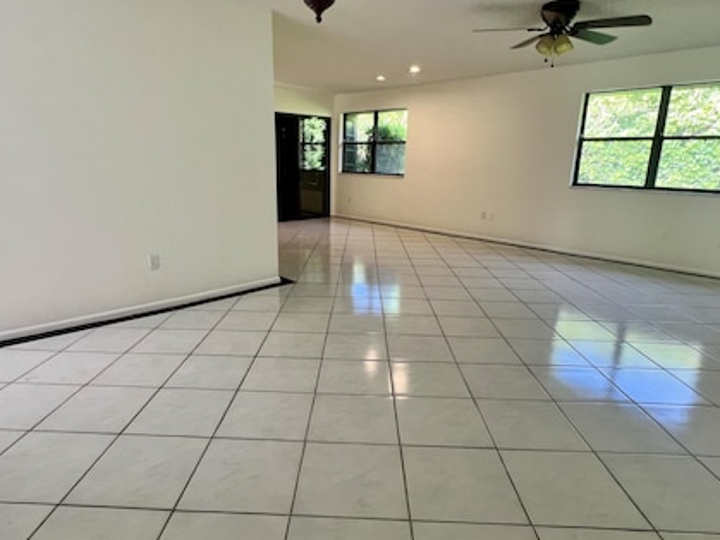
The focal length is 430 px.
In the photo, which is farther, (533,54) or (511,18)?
(533,54)

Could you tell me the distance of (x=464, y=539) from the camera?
1.43 meters

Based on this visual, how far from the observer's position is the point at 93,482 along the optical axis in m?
1.61

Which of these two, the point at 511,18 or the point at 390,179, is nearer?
the point at 511,18

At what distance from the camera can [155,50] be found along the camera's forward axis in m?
3.09

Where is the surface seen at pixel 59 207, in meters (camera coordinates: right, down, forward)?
(-2.03, -0.42, 2.84)

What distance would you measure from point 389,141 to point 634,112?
382cm

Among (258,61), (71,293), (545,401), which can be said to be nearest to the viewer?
(545,401)

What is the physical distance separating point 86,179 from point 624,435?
352cm

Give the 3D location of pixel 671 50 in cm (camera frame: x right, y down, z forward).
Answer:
(339, -239, 490)

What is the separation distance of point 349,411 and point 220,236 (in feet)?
7.26

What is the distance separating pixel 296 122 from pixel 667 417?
7.54m

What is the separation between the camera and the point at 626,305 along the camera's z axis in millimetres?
3974

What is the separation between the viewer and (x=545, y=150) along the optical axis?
6.02 metres

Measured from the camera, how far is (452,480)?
169 cm

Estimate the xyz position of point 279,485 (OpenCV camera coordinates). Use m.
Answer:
(-0.31, 0.83, 1.63)

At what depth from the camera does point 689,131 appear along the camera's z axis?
4.99m

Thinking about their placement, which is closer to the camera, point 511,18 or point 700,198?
point 511,18

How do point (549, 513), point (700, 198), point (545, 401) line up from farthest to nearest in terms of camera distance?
1. point (700, 198)
2. point (545, 401)
3. point (549, 513)

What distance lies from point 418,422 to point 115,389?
1.60 metres

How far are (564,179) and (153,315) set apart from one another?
531cm

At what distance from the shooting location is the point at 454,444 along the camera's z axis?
1.91 metres

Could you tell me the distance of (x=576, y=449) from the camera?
1909 millimetres
